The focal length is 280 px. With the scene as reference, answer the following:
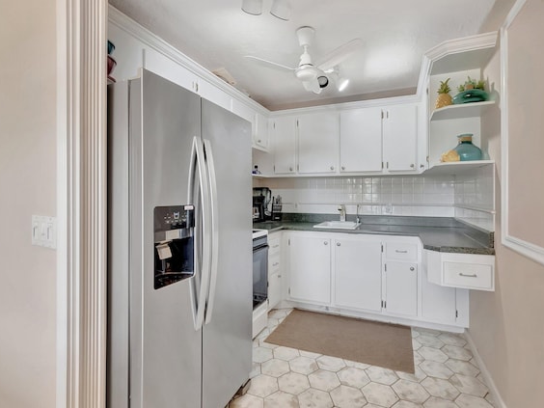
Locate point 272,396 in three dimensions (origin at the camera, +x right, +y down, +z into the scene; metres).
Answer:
(0.01, 1.21, 1.73)

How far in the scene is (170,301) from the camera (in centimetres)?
121

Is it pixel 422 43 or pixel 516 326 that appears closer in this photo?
pixel 516 326

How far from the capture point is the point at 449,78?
2110 millimetres

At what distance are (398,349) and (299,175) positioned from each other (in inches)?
80.2

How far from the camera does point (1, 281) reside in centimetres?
122

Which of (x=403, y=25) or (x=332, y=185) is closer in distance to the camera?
(x=403, y=25)

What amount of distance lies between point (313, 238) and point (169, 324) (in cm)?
198

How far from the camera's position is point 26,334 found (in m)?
1.13

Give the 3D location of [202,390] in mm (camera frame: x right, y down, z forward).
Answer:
(-347, 928, 1392)

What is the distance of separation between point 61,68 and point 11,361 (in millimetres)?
1209

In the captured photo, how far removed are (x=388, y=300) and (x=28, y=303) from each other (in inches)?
104

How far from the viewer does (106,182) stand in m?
1.08

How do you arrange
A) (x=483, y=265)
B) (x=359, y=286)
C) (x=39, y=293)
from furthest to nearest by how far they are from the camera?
(x=359, y=286) → (x=483, y=265) → (x=39, y=293)

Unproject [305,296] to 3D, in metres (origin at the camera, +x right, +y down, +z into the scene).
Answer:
(0.37, 1.01, 3.00)

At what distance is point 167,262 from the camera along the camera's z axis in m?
1.25

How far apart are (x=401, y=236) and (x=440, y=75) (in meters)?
1.40

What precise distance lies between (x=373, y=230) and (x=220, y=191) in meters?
1.87

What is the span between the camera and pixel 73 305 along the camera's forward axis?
38.7 inches

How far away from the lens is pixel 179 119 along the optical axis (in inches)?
48.5

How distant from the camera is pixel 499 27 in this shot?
5.58 ft

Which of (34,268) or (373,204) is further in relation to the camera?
(373,204)

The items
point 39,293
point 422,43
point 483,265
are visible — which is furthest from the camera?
point 422,43
